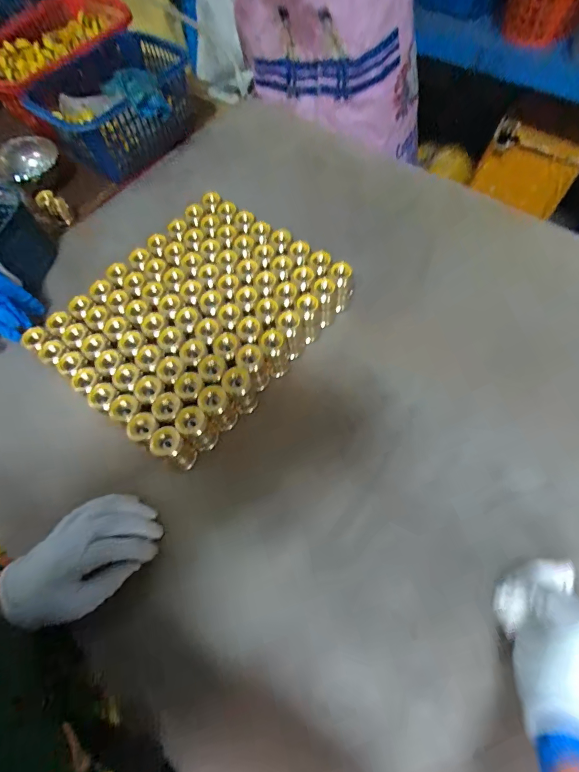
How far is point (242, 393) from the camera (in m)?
0.423
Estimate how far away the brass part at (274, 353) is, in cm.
45.7
